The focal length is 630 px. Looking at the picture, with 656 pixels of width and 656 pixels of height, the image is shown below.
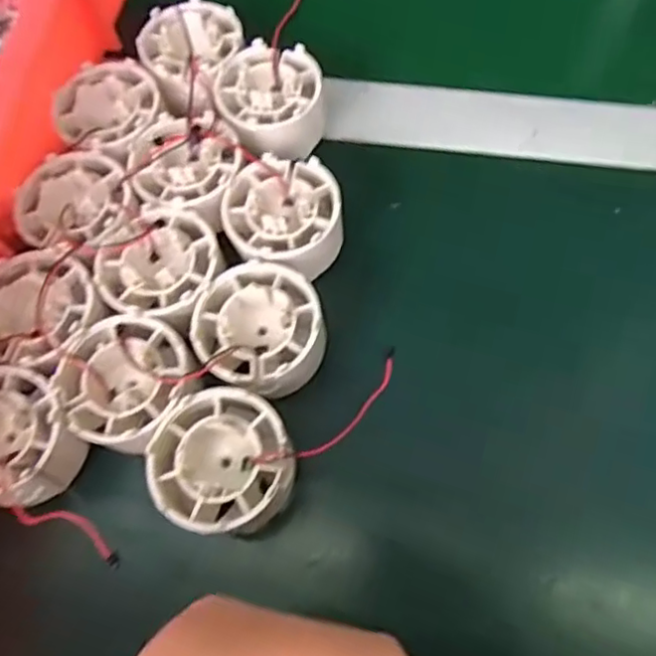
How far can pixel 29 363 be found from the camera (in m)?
0.260

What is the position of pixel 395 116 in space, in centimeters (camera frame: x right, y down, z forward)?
(3.7, -11.5, 33.3)

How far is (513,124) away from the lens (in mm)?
326

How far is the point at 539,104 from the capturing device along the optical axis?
0.325 m

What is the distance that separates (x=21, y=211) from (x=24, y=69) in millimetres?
62

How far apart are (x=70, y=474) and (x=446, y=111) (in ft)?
0.835

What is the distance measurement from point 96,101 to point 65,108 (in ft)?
0.051

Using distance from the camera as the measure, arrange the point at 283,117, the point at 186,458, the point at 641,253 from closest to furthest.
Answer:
the point at 186,458 → the point at 283,117 → the point at 641,253

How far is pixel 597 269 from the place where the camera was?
1.287 feet

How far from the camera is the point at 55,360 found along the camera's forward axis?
0.855 feet

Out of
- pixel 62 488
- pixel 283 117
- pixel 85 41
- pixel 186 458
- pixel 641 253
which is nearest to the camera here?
pixel 186 458

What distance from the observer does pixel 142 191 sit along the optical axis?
11.32 inches

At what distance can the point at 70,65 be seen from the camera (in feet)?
1.045

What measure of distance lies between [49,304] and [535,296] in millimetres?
288

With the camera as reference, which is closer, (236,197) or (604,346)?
(236,197)

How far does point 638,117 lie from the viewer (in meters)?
0.322

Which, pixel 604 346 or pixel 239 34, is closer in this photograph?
pixel 239 34

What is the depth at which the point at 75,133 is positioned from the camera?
30.4cm

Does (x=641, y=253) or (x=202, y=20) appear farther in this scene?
(x=641, y=253)

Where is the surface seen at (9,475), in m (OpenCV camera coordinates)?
(-0.121, 0.056, 0.248)

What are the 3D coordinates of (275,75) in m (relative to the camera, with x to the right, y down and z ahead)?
(-0.026, -0.128, 0.312)

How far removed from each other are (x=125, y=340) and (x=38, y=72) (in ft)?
0.438

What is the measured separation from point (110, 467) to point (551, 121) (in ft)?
0.910
